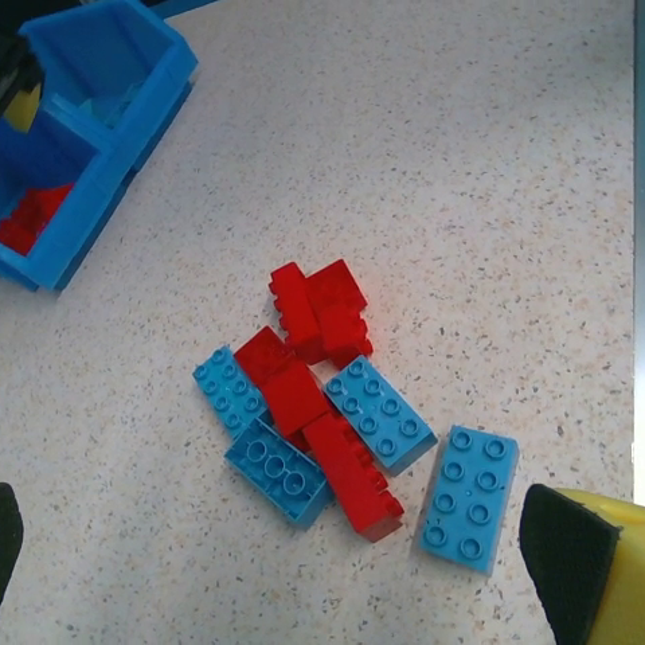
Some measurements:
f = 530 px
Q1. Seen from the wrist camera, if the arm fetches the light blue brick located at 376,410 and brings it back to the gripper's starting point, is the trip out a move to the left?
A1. no

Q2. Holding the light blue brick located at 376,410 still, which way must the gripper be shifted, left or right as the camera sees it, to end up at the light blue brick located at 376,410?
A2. right

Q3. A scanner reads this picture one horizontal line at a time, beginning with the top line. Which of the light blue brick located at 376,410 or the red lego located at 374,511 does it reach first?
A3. the light blue brick

